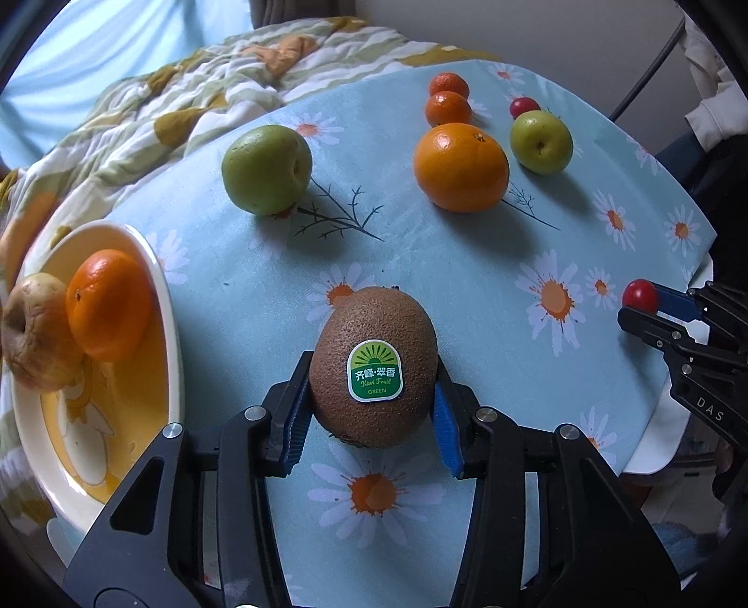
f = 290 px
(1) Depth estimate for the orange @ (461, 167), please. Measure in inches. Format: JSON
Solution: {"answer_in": 5.4}
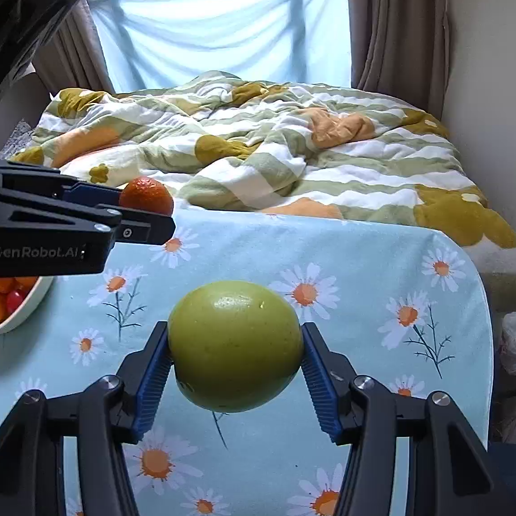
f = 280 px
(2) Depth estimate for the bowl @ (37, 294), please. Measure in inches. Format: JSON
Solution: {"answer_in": 9.7}
